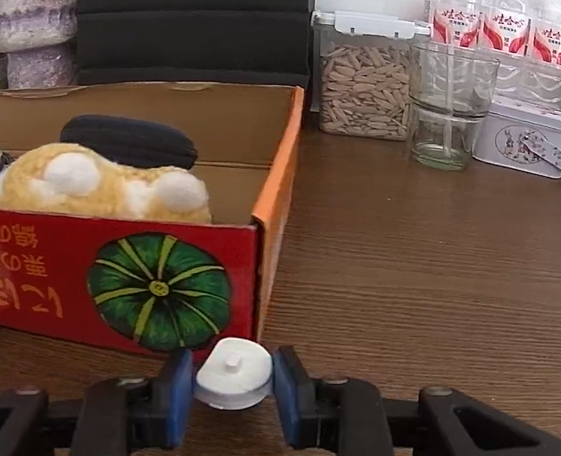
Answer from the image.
I need to know which is nearer the camera, the small white cap at pixel (234, 373) or pixel (98, 451). pixel (98, 451)
In three-dimensional space, how far apart are the small white cap at pixel (234, 373) and pixel (137, 6)? approximately 42.8 cm
Which is closer: pixel (324, 158), pixel (357, 191)? pixel (357, 191)
How far off is pixel (56, 355) from whoever took this picture? approximately 18.9 cm
